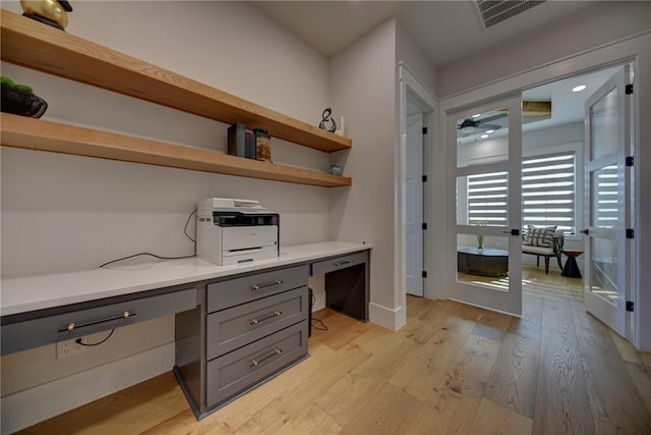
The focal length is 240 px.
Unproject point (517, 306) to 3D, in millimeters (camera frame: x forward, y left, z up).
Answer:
(2445, -1975, -912)

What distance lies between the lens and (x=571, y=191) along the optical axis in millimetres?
4578

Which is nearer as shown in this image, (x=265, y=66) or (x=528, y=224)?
(x=265, y=66)

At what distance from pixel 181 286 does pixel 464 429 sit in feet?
5.08

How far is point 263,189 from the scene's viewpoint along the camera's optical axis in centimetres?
217

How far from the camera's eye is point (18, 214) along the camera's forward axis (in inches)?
46.0

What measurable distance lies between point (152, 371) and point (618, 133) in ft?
13.5

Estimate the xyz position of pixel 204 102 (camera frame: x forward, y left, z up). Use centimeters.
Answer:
(158, 80, 76)

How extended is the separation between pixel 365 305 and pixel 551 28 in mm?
3168

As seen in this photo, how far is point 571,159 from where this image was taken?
181 inches

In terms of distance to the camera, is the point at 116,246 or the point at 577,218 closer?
the point at 116,246

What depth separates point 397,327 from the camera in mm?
2145

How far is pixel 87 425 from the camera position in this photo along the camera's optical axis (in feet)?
3.87

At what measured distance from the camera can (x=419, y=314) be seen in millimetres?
2498

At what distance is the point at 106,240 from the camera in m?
1.39

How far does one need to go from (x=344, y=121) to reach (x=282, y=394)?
7.90 feet

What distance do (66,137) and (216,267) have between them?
890 millimetres

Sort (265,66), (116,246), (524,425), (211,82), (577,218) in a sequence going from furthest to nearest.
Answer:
1. (577,218)
2. (265,66)
3. (211,82)
4. (116,246)
5. (524,425)

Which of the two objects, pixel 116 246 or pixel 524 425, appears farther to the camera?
pixel 116 246

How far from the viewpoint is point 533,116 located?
160 inches

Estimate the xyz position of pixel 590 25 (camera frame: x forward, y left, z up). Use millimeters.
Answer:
(2082, -2324, 1677)

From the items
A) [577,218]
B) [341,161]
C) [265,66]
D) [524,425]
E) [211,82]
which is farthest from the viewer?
[577,218]

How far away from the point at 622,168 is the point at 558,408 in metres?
2.08
